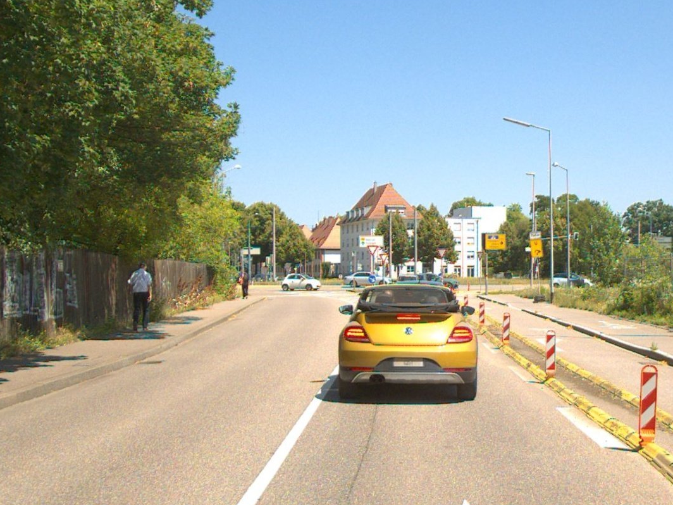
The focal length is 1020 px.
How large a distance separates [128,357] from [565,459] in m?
12.6

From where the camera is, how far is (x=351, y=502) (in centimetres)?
719

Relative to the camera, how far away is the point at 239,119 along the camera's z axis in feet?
77.3

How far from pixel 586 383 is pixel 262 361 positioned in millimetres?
6929

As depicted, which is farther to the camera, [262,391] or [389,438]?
[262,391]

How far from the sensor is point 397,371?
12.0 metres

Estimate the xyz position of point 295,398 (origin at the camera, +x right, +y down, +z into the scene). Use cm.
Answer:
(-54, 186, 1371)

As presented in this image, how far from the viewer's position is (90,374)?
16.4 m

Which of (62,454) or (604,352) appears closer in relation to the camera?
(62,454)

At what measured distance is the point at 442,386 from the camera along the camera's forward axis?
12.1m

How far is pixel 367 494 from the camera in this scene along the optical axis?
746cm

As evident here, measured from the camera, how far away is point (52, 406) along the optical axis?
43.9 feet

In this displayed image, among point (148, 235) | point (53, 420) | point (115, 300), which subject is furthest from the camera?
point (148, 235)

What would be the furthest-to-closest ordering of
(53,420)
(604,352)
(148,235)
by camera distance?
(148,235)
(604,352)
(53,420)

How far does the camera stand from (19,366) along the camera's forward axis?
17719 millimetres

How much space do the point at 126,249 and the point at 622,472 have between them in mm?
25246

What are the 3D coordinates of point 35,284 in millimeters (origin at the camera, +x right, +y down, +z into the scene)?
(-6298, 646, 22134)

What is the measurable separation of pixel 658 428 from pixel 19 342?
11518mm

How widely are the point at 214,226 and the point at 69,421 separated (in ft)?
66.7

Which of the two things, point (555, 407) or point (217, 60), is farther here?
point (217, 60)

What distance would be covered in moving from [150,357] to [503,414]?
10548 millimetres

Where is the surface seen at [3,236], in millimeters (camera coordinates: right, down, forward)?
(-6309, -279, 20114)

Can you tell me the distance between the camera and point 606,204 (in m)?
73.7
